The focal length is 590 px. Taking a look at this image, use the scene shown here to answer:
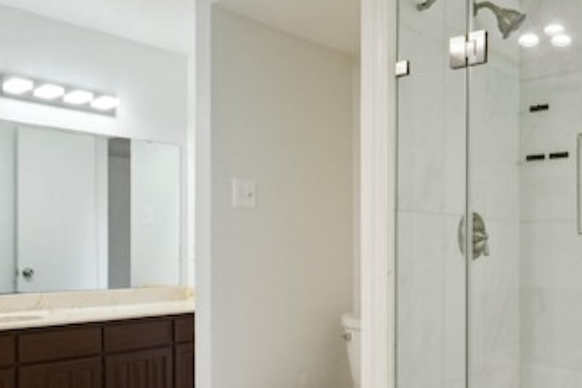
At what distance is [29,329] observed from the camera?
3001 mm

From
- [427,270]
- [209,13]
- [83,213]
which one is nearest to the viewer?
[427,270]

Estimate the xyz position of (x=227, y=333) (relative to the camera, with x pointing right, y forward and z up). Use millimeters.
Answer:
(-270, 2556, -610)

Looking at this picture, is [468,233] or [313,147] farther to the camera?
[313,147]

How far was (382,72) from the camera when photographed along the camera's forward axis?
6.39 feet

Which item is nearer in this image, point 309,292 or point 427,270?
point 427,270

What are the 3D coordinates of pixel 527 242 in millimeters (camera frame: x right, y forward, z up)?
(902, 2150, -182)

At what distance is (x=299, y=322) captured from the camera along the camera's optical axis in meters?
2.85

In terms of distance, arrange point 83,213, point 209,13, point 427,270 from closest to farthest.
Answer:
point 427,270 → point 209,13 → point 83,213

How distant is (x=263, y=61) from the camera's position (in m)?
2.81

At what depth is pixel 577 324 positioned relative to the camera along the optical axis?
81.4 inches

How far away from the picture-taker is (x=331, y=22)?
9.13 ft

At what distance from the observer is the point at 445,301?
76.2 inches

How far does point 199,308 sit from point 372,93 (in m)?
1.22

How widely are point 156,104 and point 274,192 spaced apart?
1848 mm

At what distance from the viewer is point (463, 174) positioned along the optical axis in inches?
78.5

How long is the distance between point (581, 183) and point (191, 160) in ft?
9.60

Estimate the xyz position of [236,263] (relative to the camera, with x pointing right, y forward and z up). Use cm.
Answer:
(-23, 262, -31)

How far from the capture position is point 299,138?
2.93 m

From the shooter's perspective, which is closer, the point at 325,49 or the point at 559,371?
the point at 559,371

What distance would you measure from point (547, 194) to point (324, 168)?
1.20m

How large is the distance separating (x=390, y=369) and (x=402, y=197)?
0.57 m

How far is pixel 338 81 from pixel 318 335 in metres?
1.32
